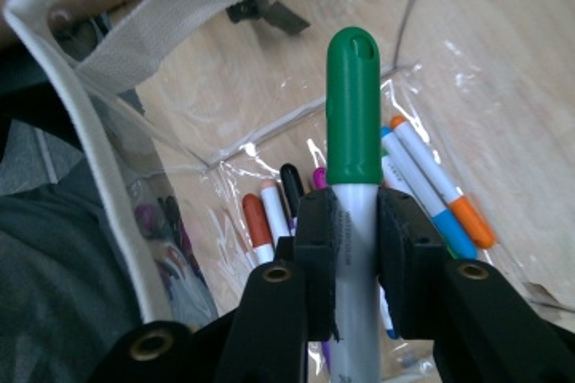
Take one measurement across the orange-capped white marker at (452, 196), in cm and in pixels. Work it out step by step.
Real size ≈ 13.4 cm
Opposite edges: (392, 118), (490, 246)
Apparent size = √((490 - 392)² + (246 - 118)²) = 161 px
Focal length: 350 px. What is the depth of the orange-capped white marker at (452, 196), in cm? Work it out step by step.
Depth = focal length · real size / apparent size = 350 · 13.4 / 161 = 29.1 cm
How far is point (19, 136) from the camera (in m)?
1.046
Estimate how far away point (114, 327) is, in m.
0.287
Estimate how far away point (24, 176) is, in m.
1.021
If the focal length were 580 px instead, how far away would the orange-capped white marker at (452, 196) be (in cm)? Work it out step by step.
Depth = focal length · real size / apparent size = 580 · 13.4 / 161 = 48.3 cm
